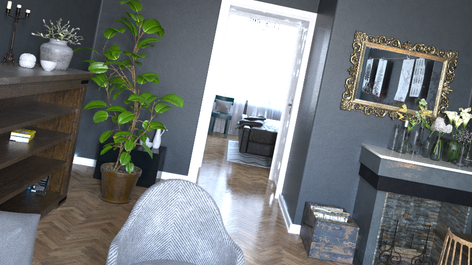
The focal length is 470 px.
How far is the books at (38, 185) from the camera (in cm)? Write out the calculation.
Edge pixels: (28, 189), (50, 176)
True size ≈ 21.9 cm
Size in the image = √((50 − 28)² + (189 − 176)²) = 26 px
Distance = focal length × true size ÷ size in the image = 470 × 21.9 ÷ 26 = 395.9 cm
